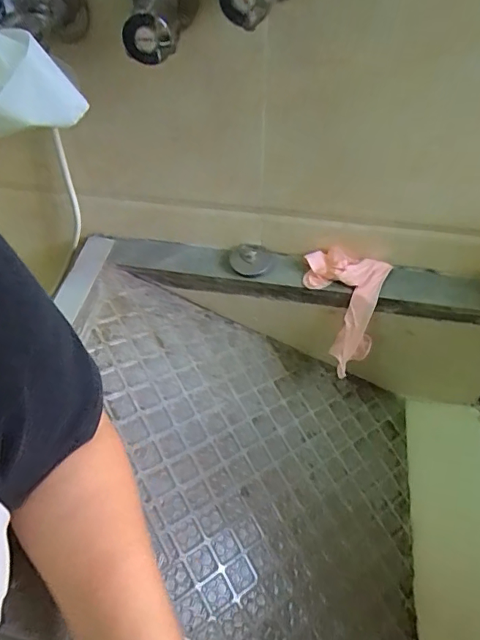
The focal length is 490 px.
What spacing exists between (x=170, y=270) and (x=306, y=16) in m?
0.276

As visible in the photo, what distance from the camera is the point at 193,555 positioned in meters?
0.414

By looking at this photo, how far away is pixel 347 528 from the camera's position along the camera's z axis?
49.8 cm

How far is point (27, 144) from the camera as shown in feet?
1.527

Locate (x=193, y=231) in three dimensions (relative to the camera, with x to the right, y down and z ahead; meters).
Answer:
(-0.050, -0.095, 0.526)

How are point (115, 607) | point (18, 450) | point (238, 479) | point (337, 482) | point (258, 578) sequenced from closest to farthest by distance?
point (18, 450) → point (115, 607) → point (258, 578) → point (238, 479) → point (337, 482)

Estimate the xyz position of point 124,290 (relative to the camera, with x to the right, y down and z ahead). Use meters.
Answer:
(-0.123, -0.032, 0.521)

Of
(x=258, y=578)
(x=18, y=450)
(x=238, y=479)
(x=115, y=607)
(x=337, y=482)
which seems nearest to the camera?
(x=18, y=450)

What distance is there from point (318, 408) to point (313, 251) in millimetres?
180

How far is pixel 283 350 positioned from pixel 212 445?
0.157 m

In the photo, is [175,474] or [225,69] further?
[175,474]

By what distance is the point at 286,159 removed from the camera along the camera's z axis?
0.445 metres

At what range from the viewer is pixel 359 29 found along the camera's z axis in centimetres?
29.5

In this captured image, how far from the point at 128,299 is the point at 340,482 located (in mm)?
299

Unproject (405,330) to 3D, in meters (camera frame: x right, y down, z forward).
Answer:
(0.180, 0.011, 0.531)

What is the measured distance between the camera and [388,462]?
56.6cm

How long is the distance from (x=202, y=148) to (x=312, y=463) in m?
0.339

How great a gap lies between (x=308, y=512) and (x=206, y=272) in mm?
265

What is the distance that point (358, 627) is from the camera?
0.441 meters

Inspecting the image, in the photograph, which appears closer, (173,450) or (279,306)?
(173,450)

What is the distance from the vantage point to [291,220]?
0.496 meters

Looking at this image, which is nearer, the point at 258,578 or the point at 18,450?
the point at 18,450

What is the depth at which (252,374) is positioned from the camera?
1.784 feet
